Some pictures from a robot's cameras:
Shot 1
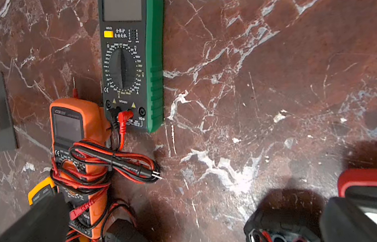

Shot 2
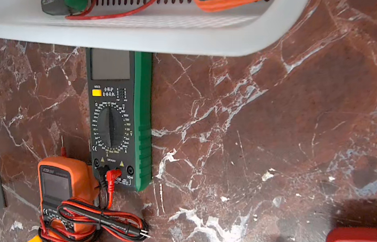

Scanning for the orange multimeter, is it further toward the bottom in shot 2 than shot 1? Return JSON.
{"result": "yes"}

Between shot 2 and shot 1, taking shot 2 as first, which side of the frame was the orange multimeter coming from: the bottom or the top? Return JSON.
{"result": "the bottom"}

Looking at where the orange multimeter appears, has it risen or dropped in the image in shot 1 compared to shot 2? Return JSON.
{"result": "risen"}

